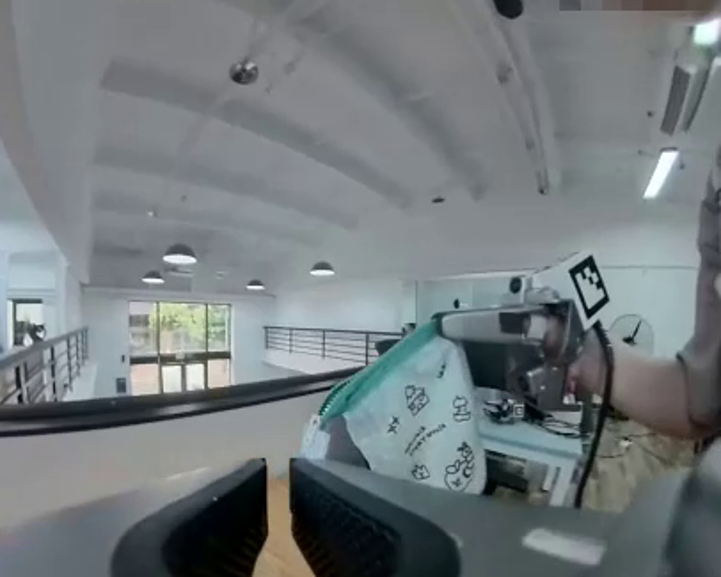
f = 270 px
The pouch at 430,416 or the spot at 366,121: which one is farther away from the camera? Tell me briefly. Looks like the spot at 366,121.
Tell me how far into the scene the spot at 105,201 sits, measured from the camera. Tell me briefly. Maybe 352 cm.
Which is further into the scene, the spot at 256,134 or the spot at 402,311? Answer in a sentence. I'd go with the spot at 402,311.
